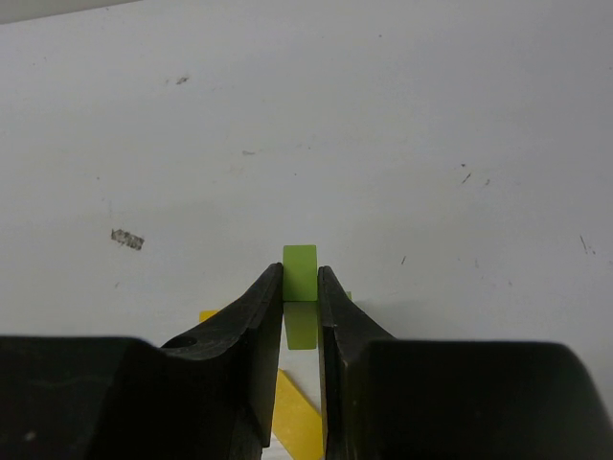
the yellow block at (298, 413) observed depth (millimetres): 207
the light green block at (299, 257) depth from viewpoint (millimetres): 143
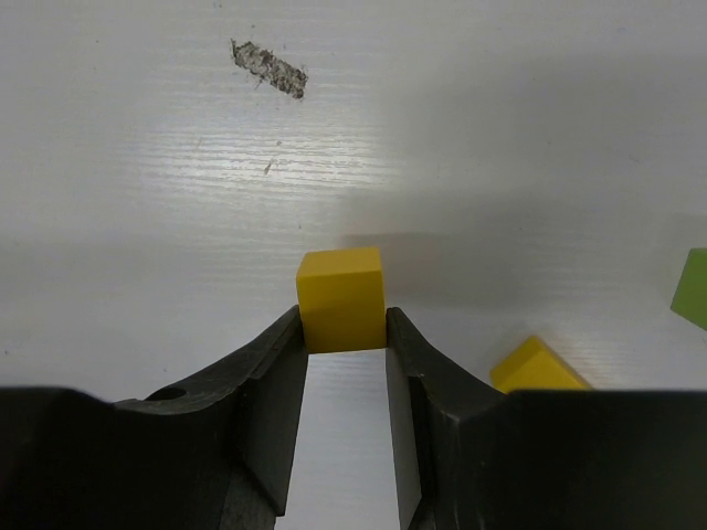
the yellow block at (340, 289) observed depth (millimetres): 124
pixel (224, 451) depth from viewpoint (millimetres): 65
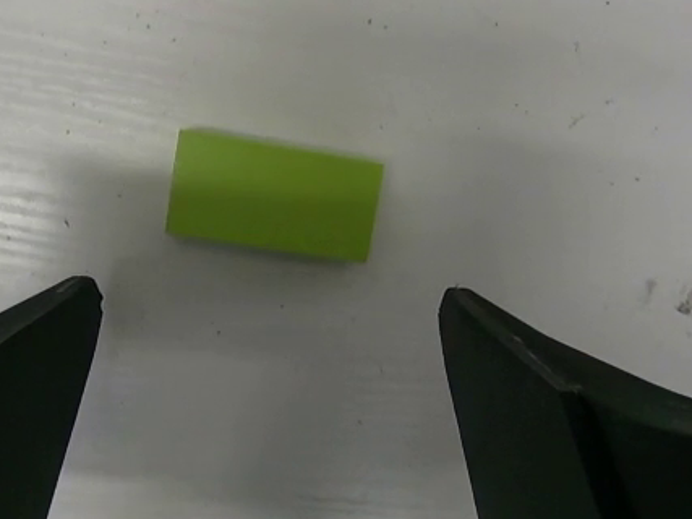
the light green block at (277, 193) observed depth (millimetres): 153
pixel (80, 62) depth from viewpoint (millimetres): 147
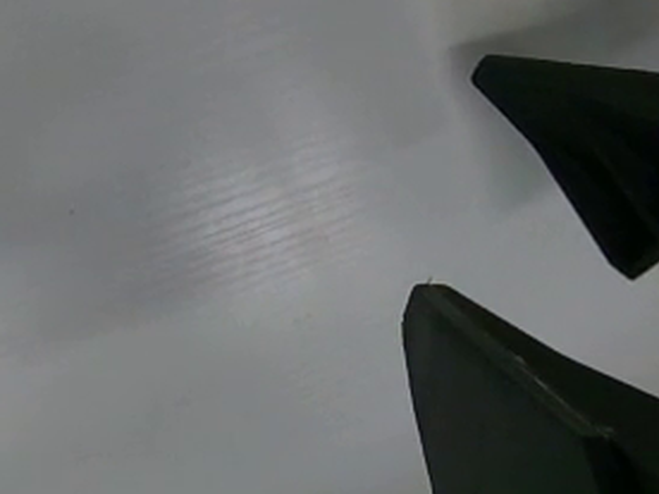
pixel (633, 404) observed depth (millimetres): 100
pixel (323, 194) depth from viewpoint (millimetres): 319
